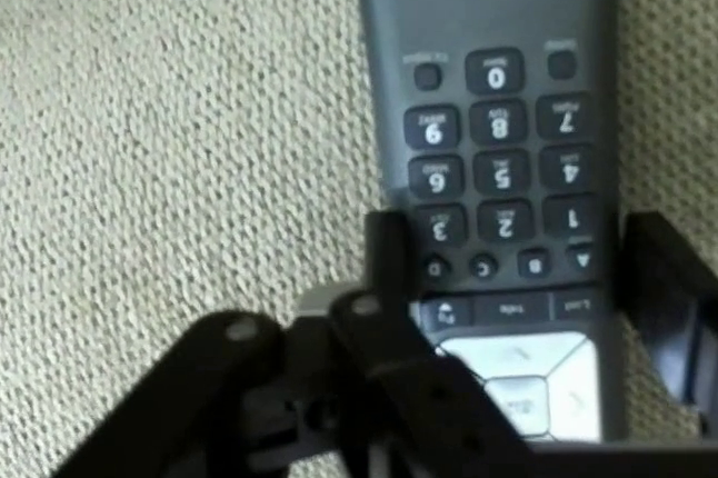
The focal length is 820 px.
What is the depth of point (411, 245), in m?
0.161
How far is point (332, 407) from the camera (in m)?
0.119
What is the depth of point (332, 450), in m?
0.122
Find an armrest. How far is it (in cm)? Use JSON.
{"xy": [120, 141], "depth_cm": 19.9}
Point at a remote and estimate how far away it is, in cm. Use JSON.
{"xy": [497, 120], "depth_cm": 15.3}
